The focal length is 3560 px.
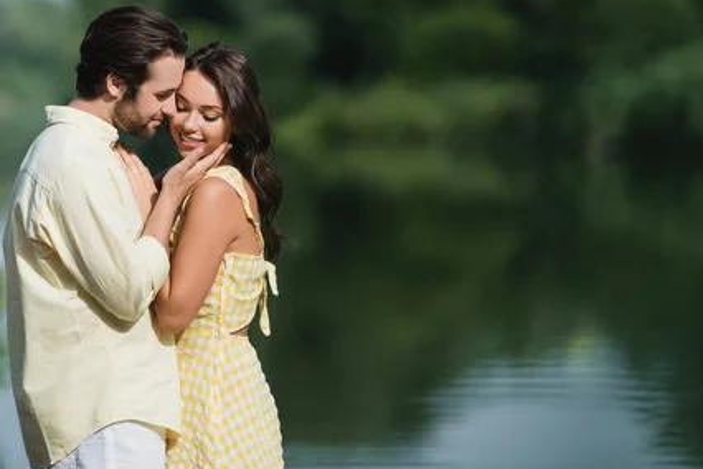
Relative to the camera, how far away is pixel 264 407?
6.24 m

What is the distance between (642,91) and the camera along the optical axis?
2691 inches

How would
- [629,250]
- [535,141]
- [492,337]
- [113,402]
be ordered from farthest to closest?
[535,141], [629,250], [492,337], [113,402]

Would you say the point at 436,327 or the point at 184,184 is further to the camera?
the point at 436,327

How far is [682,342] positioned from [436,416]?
16.2 feet

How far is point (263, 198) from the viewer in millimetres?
6326

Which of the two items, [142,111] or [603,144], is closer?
[142,111]

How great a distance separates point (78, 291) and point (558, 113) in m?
71.8

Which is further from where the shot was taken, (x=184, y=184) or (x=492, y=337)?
(x=492, y=337)

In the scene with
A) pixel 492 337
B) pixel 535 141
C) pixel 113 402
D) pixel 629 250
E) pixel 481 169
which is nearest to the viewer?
pixel 113 402

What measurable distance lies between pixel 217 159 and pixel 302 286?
2273cm

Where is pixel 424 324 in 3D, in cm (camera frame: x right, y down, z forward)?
(51, 62, 2454)

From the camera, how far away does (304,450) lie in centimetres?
1550

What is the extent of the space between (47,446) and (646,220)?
111ft

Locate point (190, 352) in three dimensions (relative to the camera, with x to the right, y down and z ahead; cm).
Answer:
(-28, 20, 614)

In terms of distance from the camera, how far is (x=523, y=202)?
149 feet

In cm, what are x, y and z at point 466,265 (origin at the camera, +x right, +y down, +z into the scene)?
(101, 27, 3149)

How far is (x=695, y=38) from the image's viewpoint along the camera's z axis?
78.0 m

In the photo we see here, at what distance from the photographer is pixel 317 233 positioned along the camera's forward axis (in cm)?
3759

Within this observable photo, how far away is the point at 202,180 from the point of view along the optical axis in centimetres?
609

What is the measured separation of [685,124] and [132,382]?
203 feet

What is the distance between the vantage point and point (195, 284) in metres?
5.91

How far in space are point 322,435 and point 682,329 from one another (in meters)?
7.45
